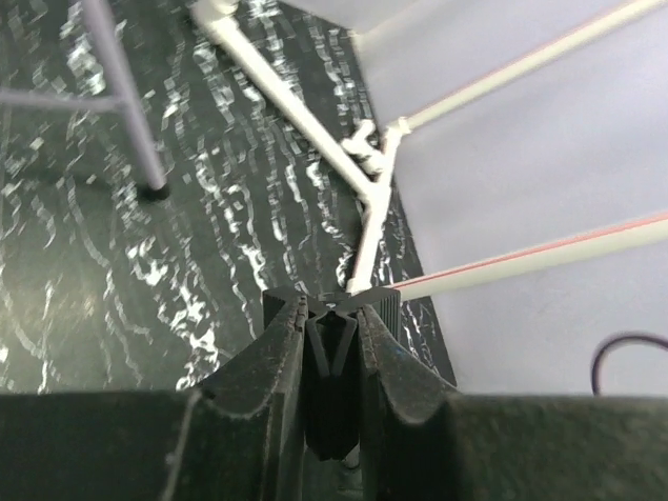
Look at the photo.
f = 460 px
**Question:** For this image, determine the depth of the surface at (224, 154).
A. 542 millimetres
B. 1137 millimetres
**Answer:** A. 542 millimetres

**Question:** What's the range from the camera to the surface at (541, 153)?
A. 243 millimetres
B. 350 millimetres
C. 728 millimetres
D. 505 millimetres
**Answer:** C. 728 millimetres

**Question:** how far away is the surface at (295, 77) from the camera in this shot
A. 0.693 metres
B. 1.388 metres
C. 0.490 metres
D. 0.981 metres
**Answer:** A. 0.693 metres

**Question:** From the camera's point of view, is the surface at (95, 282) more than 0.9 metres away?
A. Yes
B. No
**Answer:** B. No

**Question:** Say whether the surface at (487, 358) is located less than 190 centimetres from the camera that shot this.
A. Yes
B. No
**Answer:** A. Yes

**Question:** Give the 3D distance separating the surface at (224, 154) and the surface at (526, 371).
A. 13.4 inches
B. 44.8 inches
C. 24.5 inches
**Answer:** C. 24.5 inches

